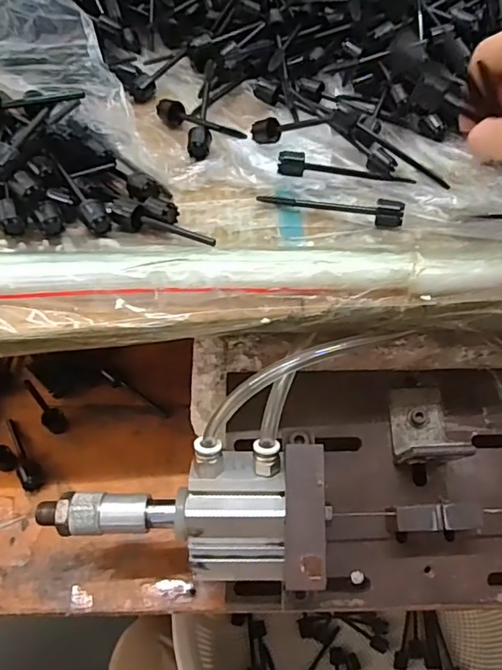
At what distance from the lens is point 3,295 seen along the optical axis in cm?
28.0

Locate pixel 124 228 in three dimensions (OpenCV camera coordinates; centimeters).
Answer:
(-7.2, -6.0, 31.0)

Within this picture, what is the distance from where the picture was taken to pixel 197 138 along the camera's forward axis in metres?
0.350

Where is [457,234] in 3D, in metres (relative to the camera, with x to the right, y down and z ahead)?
(0.121, -0.059, 0.304)

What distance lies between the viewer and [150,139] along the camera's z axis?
0.361 m

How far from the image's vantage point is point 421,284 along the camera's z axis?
0.880ft

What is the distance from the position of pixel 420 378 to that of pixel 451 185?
125 mm

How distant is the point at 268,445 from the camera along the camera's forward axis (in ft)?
0.899

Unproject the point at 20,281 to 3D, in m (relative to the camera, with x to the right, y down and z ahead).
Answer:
(-0.117, -0.027, 0.278)

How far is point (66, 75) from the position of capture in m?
0.352

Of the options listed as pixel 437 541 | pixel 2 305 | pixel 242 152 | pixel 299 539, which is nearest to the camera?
pixel 299 539

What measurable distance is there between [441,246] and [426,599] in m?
0.209

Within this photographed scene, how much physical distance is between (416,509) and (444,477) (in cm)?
4.7

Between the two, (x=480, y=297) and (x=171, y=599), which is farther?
(x=171, y=599)

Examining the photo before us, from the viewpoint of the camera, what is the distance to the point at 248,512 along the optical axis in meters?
0.264

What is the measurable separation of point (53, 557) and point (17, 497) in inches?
2.06

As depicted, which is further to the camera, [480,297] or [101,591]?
[101,591]

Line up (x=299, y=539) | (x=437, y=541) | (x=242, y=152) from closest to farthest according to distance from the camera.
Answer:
(x=299, y=539)
(x=437, y=541)
(x=242, y=152)

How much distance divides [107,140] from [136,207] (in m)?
0.063

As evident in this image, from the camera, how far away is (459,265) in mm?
268

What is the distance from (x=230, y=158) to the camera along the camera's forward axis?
0.335m

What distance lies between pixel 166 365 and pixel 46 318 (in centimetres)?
15.4
